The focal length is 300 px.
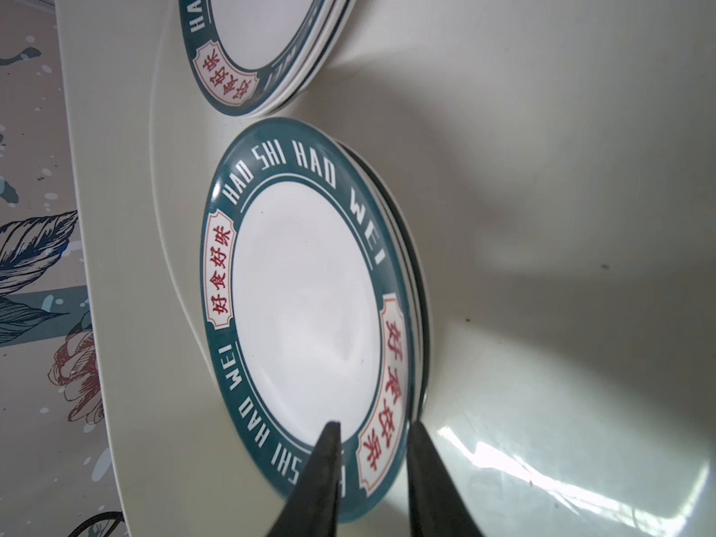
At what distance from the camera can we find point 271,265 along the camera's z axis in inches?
7.04

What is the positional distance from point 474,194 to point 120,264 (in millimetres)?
239

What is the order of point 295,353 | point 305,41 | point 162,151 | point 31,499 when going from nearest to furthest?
1. point 305,41
2. point 295,353
3. point 162,151
4. point 31,499

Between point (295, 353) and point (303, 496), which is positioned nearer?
point (303, 496)

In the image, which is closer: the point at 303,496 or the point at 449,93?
the point at 303,496

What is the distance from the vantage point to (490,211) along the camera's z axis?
0.107 metres

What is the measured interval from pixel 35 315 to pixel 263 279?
650 mm

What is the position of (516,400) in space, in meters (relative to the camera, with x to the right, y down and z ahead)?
(0.060, 0.046, 0.111)

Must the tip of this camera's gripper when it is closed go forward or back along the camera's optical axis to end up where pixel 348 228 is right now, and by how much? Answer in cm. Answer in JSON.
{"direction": "forward", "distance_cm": 3.3}

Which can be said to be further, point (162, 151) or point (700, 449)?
point (162, 151)

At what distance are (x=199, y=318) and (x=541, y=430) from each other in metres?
0.243

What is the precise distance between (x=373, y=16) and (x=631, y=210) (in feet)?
0.402

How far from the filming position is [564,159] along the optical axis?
3.49 inches

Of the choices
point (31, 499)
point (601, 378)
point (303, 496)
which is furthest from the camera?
point (31, 499)

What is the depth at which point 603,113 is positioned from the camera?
8.1cm

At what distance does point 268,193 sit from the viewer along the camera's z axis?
0.164m

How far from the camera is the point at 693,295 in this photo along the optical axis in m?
0.075

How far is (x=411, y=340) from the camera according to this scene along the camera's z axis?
0.108 m

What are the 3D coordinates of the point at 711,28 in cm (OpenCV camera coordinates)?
(8.4, -5.4, 6.7)

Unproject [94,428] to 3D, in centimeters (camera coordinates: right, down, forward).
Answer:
(-54.5, 31.0, 65.8)

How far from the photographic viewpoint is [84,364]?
0.630 meters

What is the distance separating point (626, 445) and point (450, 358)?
6.0 centimetres

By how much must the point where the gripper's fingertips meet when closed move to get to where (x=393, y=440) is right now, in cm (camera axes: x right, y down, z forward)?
(1.0, 1.3, 2.2)

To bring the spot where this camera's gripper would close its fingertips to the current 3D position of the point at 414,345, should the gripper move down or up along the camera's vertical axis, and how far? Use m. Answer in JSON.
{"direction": "up", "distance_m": 0.023}

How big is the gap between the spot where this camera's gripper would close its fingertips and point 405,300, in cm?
4.3

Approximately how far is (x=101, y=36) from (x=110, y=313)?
174 mm

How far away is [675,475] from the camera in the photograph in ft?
0.271
